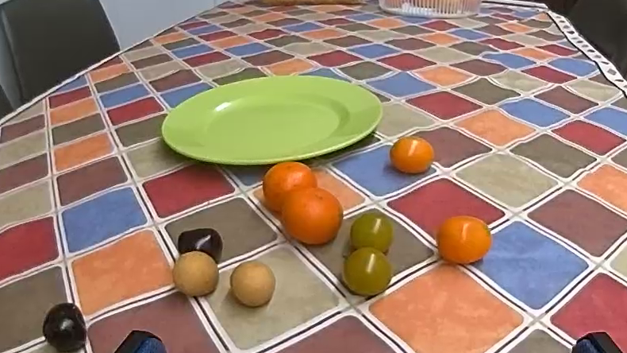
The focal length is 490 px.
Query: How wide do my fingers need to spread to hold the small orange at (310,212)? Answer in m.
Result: 0.039 m.
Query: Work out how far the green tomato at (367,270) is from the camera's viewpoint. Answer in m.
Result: 0.275 m.
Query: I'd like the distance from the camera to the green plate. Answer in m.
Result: 0.497 m.
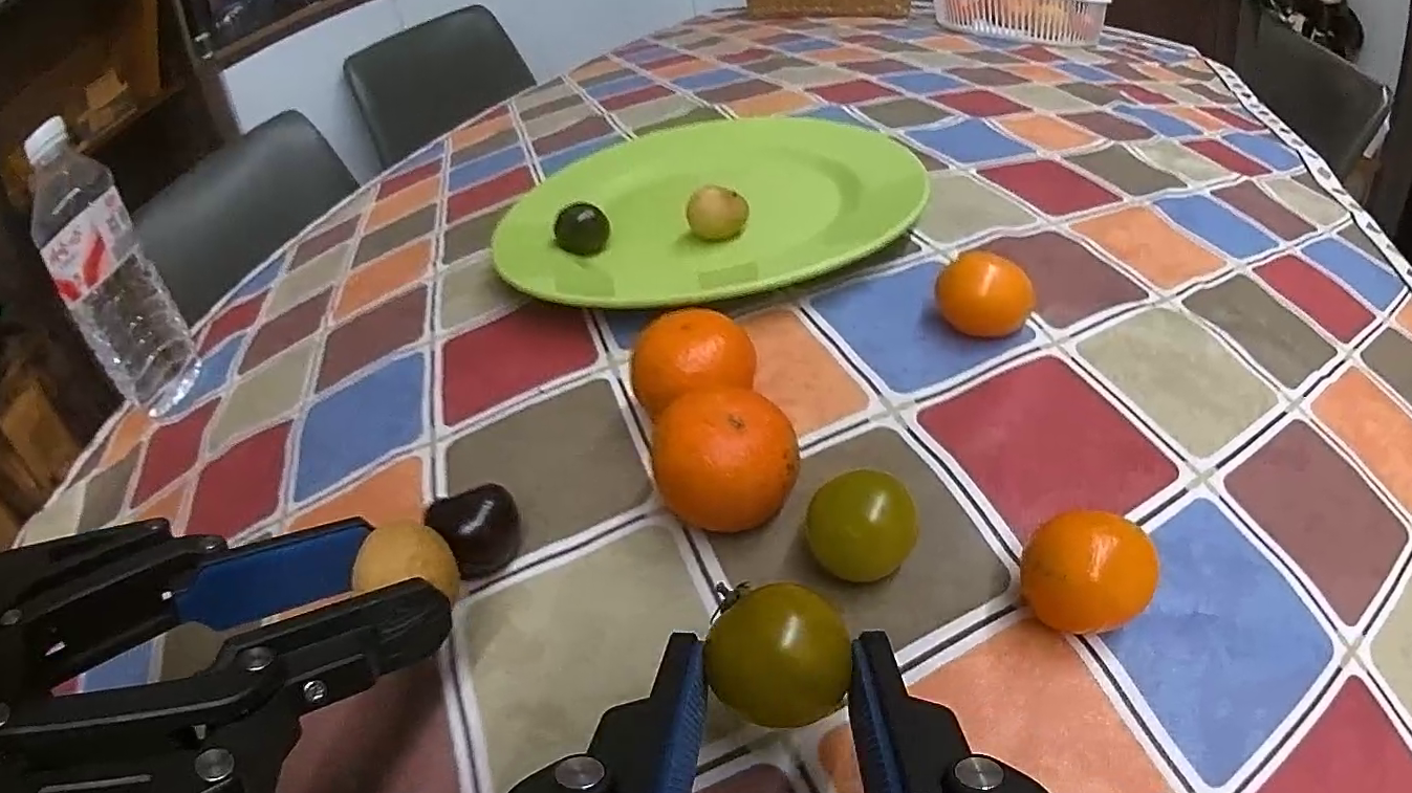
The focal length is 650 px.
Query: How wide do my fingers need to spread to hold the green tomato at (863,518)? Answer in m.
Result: 0.027 m.
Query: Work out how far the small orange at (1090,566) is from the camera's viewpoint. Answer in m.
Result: 0.134 m.
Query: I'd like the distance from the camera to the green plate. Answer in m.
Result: 0.309 m.
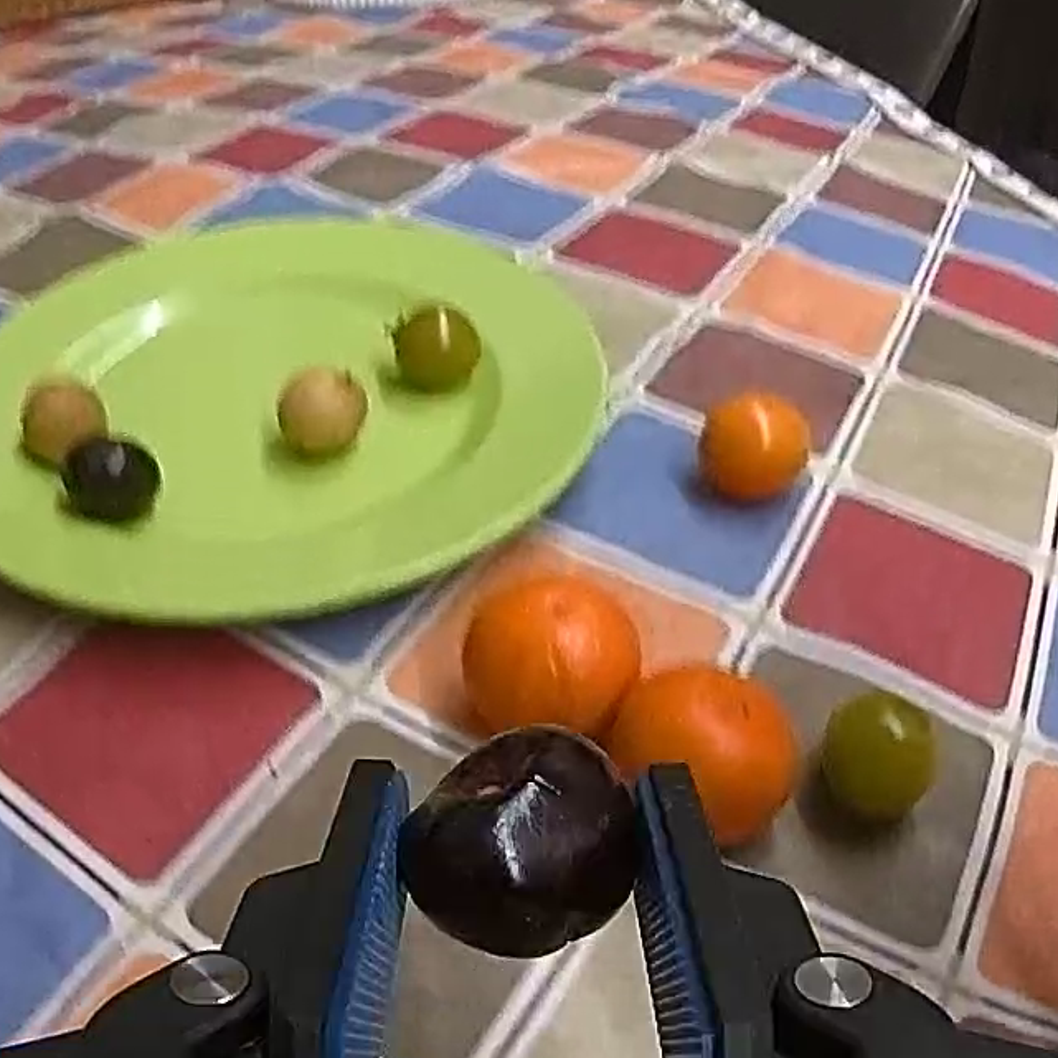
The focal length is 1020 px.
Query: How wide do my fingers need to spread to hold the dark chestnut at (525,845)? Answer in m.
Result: 0.026 m.
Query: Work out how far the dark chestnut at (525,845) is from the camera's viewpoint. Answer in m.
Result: 0.102 m.
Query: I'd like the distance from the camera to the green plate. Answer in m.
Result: 0.355 m.
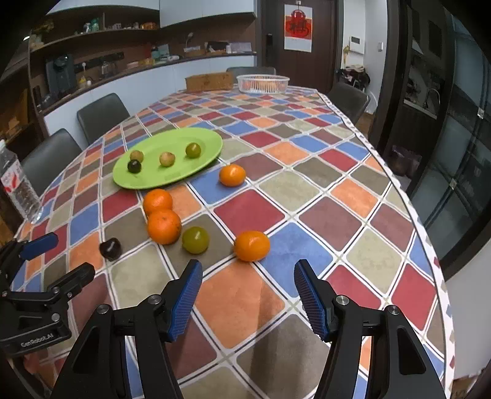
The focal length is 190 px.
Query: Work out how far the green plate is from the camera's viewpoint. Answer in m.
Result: 0.372 m.
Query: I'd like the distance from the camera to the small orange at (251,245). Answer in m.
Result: 0.172 m.
